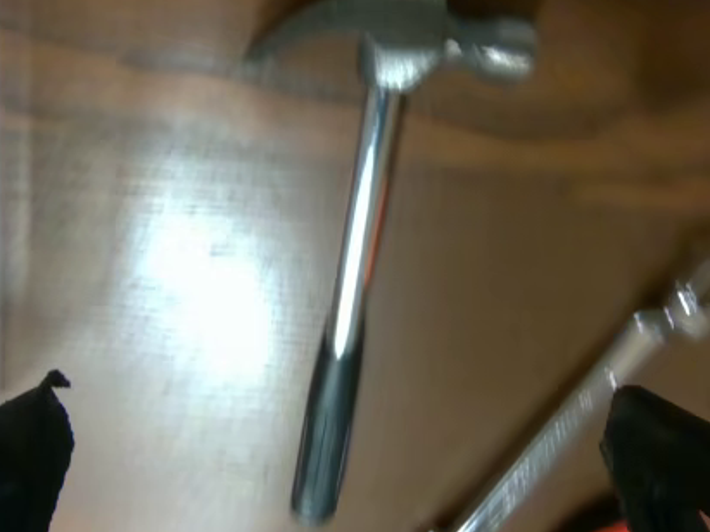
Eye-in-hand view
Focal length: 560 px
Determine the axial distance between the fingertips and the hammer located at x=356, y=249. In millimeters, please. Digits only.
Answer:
75
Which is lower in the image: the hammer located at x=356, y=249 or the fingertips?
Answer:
the fingertips
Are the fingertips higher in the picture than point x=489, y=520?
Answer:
yes
